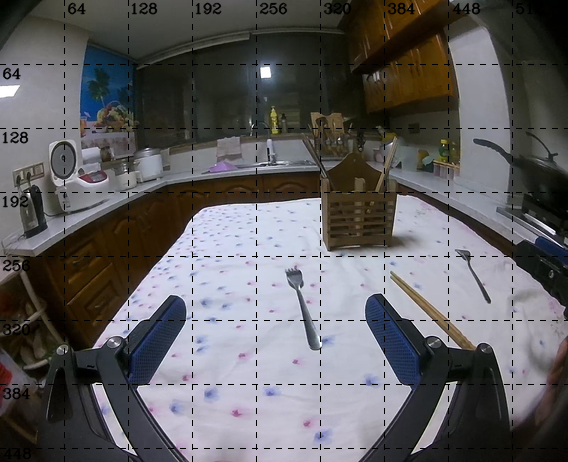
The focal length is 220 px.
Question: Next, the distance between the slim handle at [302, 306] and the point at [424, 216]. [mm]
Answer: 515 mm

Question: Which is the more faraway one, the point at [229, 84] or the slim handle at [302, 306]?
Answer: the point at [229, 84]

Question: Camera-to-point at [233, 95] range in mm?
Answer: 1809 mm

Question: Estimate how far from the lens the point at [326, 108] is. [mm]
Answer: 1806 mm

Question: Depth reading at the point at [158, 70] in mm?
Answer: 1661 mm

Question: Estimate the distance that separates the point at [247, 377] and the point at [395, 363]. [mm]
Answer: 162 mm

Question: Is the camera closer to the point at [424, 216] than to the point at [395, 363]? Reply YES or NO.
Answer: NO

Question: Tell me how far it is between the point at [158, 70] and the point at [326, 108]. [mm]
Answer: 1862 mm

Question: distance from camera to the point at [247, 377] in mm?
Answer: 181 mm

